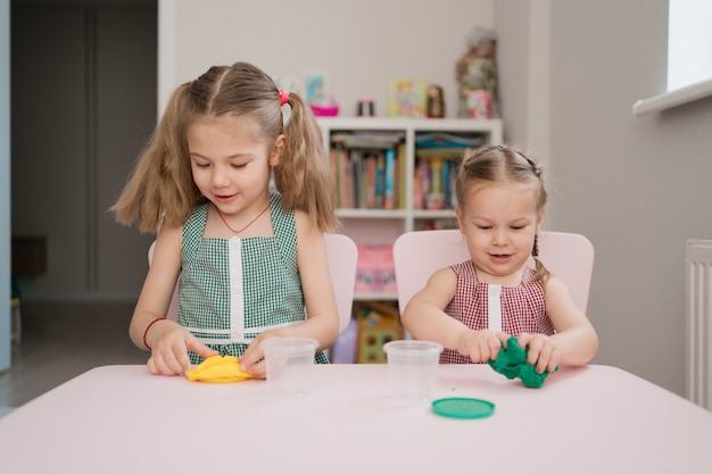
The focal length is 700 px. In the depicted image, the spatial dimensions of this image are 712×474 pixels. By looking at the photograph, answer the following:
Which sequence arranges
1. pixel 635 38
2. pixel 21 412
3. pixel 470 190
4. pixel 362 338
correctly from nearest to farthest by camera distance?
pixel 21 412 → pixel 470 190 → pixel 635 38 → pixel 362 338

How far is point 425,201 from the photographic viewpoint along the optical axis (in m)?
3.60

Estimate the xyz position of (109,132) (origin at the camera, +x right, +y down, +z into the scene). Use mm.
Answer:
(-2484, -1056, 7027)

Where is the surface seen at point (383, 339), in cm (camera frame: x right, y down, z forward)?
(14, 51, 350)

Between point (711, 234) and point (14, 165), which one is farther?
point (14, 165)

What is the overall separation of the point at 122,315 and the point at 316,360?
4952 millimetres

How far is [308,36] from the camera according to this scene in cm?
376

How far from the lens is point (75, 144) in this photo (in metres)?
7.02

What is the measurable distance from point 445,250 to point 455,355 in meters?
0.22

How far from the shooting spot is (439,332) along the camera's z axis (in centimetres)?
120

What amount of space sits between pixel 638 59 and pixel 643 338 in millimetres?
869

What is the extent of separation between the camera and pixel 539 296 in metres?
1.37

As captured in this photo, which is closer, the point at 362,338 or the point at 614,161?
the point at 614,161

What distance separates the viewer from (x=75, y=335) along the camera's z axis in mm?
4914

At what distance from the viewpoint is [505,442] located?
0.69 m

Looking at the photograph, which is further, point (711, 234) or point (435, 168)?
point (435, 168)

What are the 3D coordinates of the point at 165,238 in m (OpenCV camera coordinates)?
(-0.40, 0.00, 1.47)

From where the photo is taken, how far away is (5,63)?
3619 millimetres

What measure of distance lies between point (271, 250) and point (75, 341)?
368 cm

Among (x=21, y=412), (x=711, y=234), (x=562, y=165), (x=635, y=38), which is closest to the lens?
(x=21, y=412)

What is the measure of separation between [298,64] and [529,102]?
50.8 inches

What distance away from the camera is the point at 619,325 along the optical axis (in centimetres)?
233

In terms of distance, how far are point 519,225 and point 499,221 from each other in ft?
0.13
